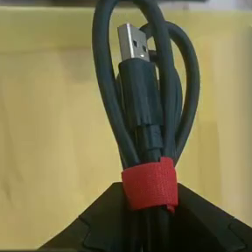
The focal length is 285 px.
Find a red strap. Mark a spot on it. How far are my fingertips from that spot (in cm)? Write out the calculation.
Where the fingertips would meet: at (146, 192), depth ≈ 10.9 cm
Red strap: at (148, 186), depth ≈ 8.7 cm
Ahead = object depth - fingertip depth = 8.7 - 10.9 = -2.2 cm
Right of the fingertips ≈ -0.2 cm
Down from the fingertips ≈ -0.6 cm
Straight-line distance = sqrt(ahead^2 + right^2 + down^2) = sqrt((-2.2)^2 + (-0.2)^2 + (-0.6)^2) = 2.3 cm
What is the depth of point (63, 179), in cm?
22.0
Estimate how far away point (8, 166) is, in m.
0.199
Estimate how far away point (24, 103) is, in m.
0.200
